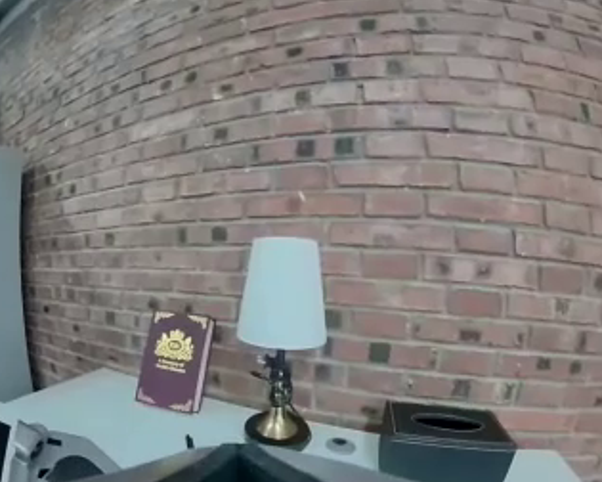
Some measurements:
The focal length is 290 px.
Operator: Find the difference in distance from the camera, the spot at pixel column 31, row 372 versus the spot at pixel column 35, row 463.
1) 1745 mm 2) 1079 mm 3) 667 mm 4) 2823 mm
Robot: 3)
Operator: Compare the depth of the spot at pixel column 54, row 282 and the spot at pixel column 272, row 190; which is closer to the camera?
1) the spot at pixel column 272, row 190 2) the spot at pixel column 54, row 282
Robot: 1)
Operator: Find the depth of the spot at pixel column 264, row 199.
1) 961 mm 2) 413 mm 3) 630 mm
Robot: 3)
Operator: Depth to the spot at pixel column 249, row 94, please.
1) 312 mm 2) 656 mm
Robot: 2)
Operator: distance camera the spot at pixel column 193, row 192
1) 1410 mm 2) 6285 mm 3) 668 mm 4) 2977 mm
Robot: 3)
